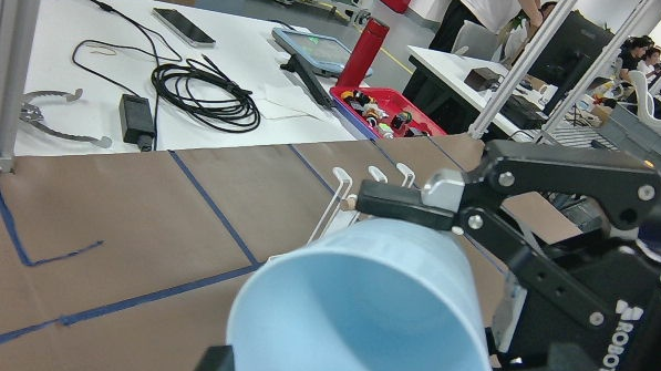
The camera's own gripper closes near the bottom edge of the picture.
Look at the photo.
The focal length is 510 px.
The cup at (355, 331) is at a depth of 209 millimeters.
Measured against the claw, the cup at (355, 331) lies left.
